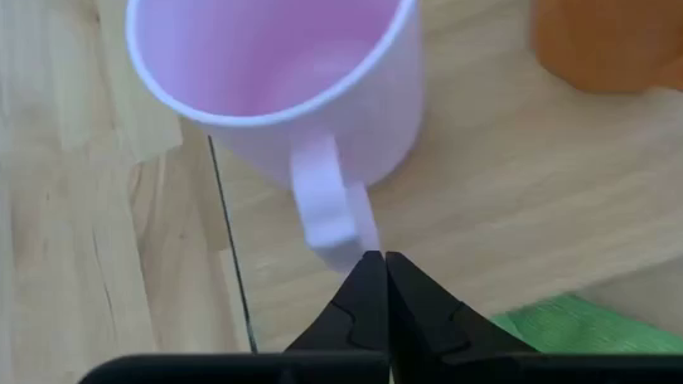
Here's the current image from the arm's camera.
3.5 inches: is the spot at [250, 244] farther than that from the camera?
Yes
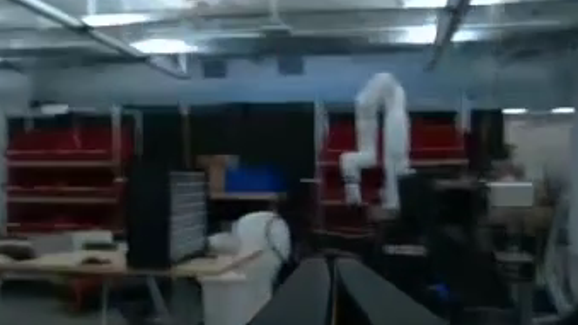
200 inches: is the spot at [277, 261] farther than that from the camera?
No
